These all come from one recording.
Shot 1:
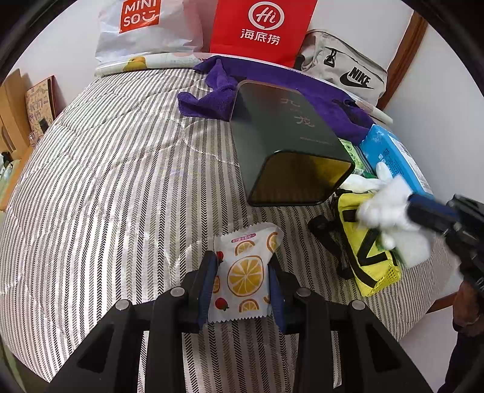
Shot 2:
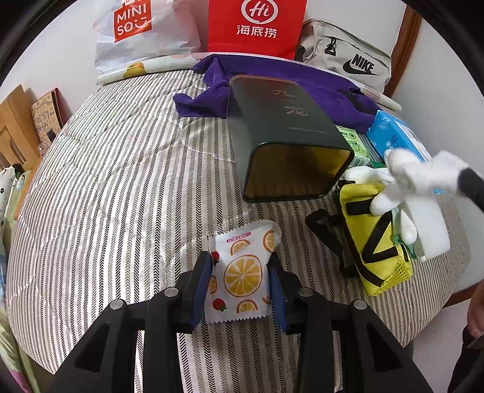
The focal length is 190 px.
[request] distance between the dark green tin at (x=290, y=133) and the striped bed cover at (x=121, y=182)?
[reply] 6.1 inches
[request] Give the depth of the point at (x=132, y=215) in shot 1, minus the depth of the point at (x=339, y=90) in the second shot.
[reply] -6.9 inches
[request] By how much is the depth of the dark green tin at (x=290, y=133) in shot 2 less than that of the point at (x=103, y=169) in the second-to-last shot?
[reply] 1.5 inches
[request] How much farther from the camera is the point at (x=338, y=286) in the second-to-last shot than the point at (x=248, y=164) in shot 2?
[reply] 0.8 inches
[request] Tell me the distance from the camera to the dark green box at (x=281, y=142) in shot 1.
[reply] 4.3 inches
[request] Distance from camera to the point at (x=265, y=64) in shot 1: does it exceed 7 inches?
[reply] yes
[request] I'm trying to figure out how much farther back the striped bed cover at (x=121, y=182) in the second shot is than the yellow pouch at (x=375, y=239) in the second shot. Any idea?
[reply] 1.2 inches
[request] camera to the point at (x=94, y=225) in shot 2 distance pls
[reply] 5.0 inches
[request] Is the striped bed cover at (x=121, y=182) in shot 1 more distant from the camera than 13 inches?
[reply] no
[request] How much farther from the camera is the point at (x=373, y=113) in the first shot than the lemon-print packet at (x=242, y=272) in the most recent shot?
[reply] 12.2 inches
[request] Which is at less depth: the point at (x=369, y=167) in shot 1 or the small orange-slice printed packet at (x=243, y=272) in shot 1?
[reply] the small orange-slice printed packet at (x=243, y=272) in shot 1
